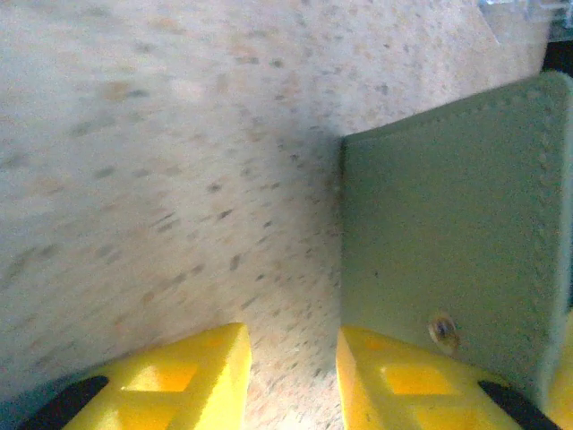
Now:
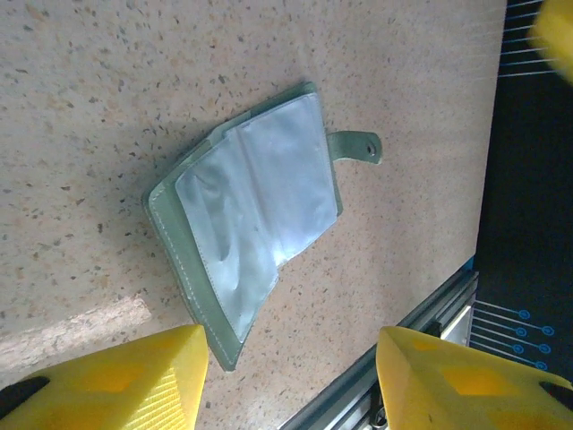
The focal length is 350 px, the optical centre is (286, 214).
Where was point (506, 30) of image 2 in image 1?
hidden
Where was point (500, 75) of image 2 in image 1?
hidden
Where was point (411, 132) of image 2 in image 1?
hidden
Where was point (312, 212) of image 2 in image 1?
hidden
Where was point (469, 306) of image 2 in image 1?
hidden
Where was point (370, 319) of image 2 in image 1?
hidden
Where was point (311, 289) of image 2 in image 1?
hidden
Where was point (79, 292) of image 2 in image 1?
hidden
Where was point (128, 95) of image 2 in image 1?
[310, 72]
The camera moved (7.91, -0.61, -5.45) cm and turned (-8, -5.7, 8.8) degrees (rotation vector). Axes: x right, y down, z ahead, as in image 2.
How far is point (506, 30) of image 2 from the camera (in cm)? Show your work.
Match in image 1: hidden, so can't triangulate
Depth by eye ≈ 59.1 cm
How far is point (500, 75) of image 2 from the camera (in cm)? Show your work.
Match in image 1: hidden, so can't triangulate
Depth by eye ≈ 60.9 cm
